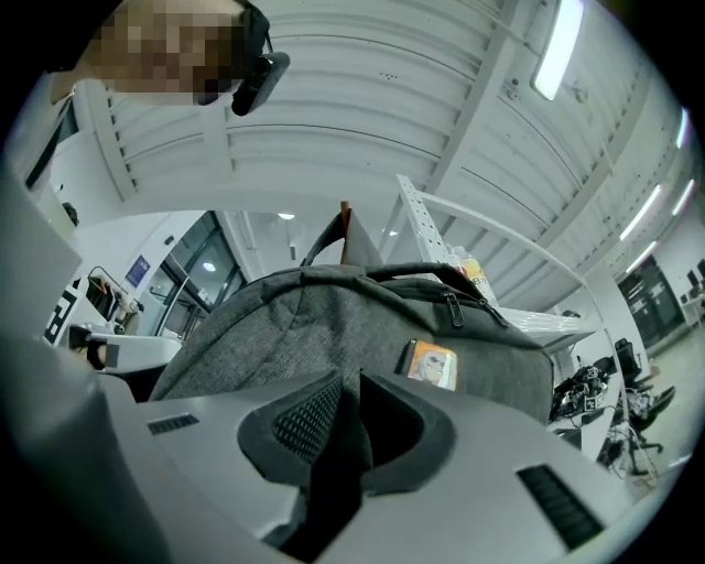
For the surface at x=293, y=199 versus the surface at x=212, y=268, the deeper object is the surface at x=212, y=268.
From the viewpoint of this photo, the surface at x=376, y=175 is 1.32 metres away.
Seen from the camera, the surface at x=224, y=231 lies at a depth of 3.55 metres.
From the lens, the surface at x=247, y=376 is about 0.10 metres away.
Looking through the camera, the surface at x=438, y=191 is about 1.23 metres away.
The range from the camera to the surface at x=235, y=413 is 0.04 metres.
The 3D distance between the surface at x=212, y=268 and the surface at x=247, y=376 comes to 5.14 metres.
